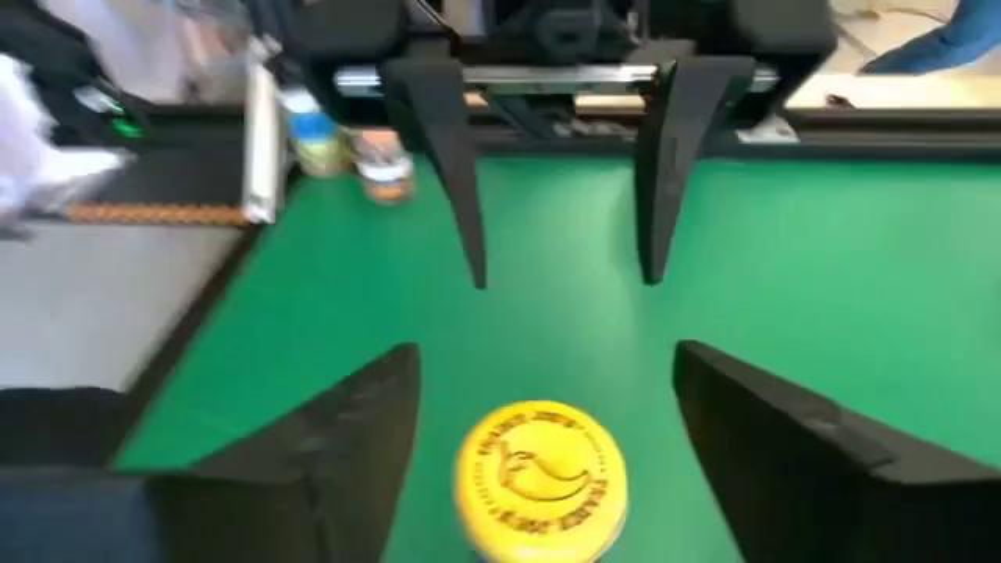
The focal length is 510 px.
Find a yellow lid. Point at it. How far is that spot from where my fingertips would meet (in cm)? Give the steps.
Where the fingertips would meet: pixel (546, 366), depth ≈ 10.9 cm
Yellow lid: pixel (540, 468), depth ≈ 14.3 cm
Ahead = object depth − fingertip depth = 14.3 − 10.9 = 3.4 cm
Right of the fingertips ≈ 0.2 cm
Down from the fingertips ≈ 3.5 cm
Distance = √(ahead² + right² + down²) = √(3.4² + 0.2² + 3.5²) = 4.9 cm
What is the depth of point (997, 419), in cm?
26.3
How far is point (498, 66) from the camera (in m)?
0.190
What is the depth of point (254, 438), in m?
0.065
